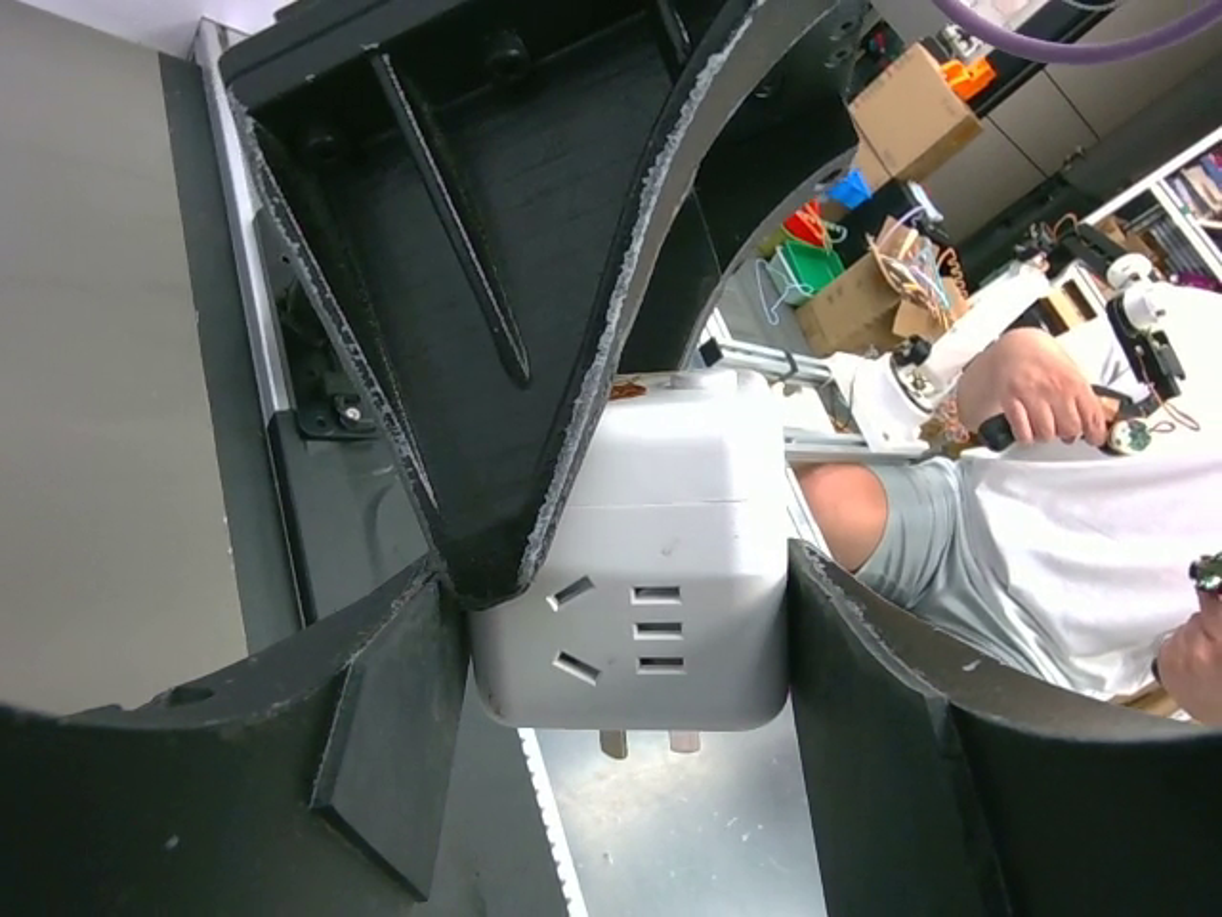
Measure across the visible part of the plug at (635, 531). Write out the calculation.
Real size ≈ 5.4 cm
Edge pixels: (635, 400), (635, 728)
Size in the image = 728 − 400 = 328 px
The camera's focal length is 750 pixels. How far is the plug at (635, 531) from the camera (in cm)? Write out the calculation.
Depth = focal length × real size ÷ size in the image = 750 × 5.4 ÷ 328 = 12.3 cm
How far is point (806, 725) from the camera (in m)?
0.12
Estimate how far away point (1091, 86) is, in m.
3.96
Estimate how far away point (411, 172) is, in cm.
11.0
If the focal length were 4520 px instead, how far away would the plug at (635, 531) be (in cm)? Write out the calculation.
Depth = focal length × real size ÷ size in the image = 4520 × 5.4 ÷ 328 = 74.4 cm
